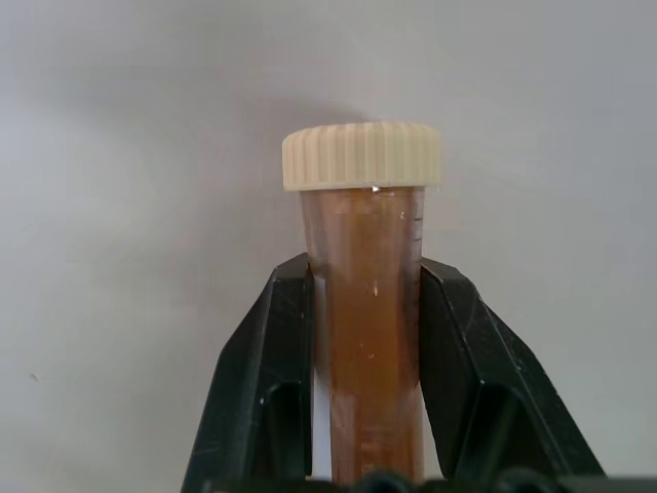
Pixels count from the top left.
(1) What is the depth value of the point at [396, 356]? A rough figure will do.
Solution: 8 centimeters
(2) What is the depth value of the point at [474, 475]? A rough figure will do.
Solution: 7 centimeters
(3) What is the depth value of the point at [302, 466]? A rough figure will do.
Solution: 7 centimeters
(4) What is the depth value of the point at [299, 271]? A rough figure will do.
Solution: 9 centimeters
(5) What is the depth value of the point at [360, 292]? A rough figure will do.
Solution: 8 centimeters
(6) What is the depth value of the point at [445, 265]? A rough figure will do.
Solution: 9 centimeters
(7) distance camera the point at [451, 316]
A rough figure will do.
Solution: 7 centimeters
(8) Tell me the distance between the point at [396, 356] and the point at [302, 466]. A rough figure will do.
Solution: 3 centimeters
